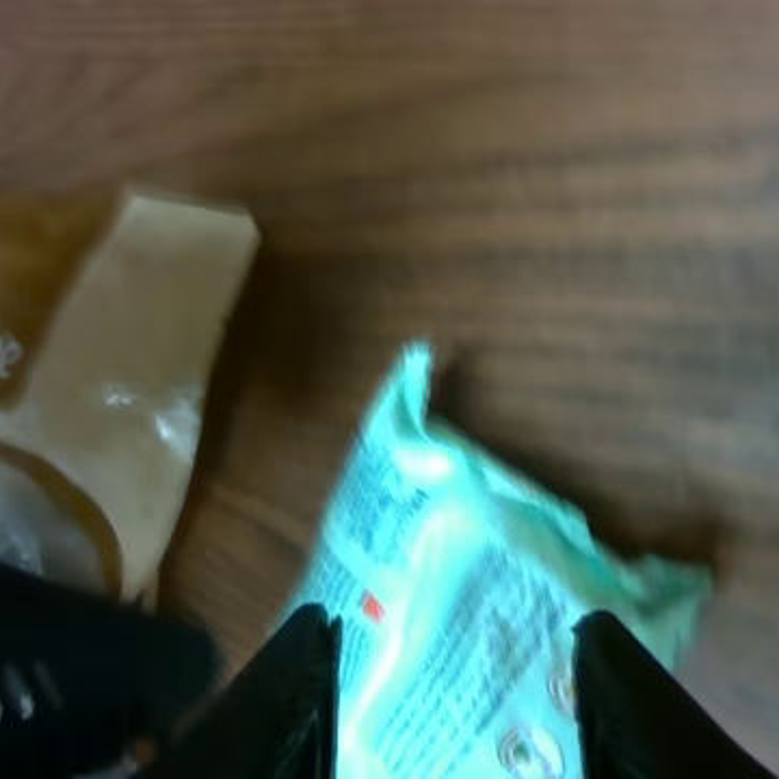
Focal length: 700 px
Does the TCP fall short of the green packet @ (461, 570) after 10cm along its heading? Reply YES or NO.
NO.
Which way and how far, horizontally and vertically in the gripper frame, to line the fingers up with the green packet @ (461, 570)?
0.3cm left, 2.1cm down.
